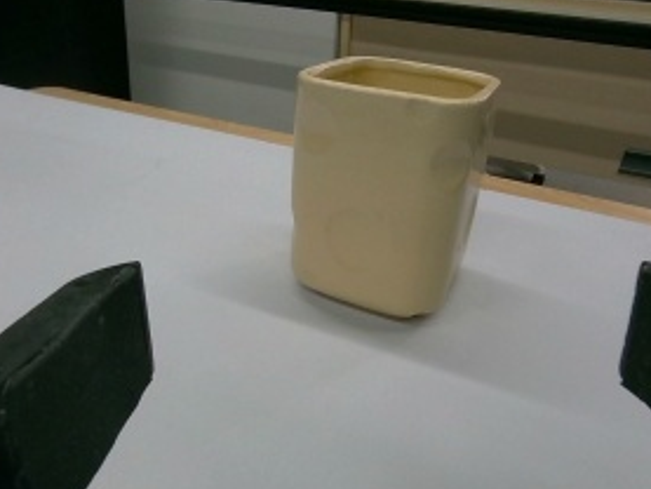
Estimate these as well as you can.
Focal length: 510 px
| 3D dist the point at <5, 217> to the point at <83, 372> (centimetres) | 30.5 |
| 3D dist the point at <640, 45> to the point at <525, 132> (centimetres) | 45.5 |
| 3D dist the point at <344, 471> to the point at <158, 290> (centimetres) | 14.0 |
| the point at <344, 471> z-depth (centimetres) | 17.6 |
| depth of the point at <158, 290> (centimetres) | 26.5 |
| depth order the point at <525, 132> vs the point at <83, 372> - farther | point at <525, 132> |
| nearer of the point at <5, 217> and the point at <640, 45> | point at <5, 217> |
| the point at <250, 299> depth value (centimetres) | 26.2 |
